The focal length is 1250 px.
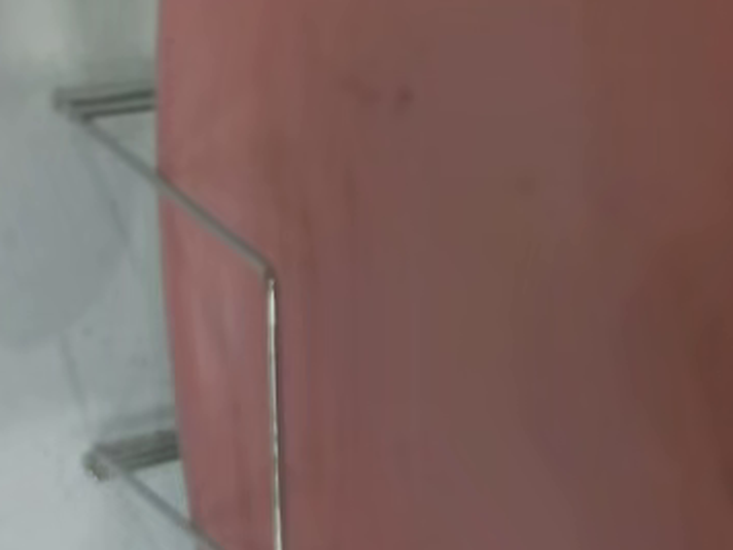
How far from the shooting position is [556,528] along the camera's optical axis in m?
0.200

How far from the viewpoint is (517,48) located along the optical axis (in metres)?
0.183

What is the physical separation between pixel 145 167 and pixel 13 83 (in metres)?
0.033

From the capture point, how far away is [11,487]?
0.298 meters

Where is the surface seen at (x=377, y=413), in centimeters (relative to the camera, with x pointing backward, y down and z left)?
(-24.5, 2.7, -0.2)

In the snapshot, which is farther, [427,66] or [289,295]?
[289,295]

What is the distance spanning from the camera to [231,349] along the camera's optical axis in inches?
11.30

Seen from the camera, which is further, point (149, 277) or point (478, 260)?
point (149, 277)

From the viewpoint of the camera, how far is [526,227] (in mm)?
193

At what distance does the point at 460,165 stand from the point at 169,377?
0.430 feet

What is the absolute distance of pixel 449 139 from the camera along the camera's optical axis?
20.6cm

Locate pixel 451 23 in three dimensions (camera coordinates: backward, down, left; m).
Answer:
(-0.196, -0.040, -0.013)

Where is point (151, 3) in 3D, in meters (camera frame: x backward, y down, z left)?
(-0.290, -0.062, 0.049)

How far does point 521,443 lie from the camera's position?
0.206m

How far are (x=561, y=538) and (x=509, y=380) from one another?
0.027 m

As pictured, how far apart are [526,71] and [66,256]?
14.6cm

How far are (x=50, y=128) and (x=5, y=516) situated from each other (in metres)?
0.091

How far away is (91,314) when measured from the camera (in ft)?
0.981

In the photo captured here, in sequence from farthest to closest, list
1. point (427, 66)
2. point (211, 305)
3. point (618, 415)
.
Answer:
point (211, 305)
point (427, 66)
point (618, 415)

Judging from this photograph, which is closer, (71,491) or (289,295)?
(289,295)

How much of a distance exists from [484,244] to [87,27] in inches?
4.92

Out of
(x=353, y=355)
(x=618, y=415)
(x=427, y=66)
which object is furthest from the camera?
(x=353, y=355)

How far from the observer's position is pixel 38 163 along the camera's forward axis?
0.286 meters
